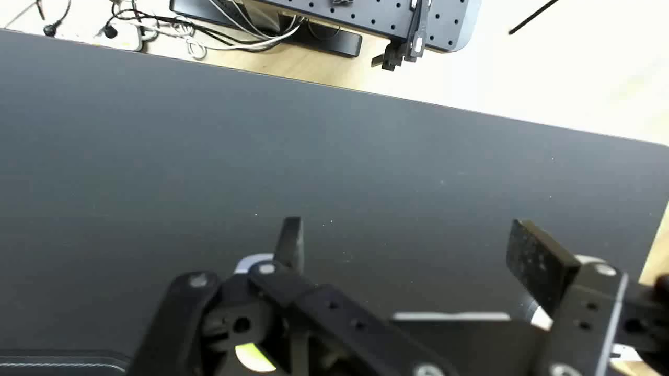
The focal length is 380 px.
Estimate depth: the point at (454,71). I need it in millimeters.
1492 millimeters
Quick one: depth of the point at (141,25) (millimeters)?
1190 millimeters
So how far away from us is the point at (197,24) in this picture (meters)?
1.231 meters
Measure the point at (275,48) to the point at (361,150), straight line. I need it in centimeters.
92.1 centimeters
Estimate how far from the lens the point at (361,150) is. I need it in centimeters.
60.3 centimeters
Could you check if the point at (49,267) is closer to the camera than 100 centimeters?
yep
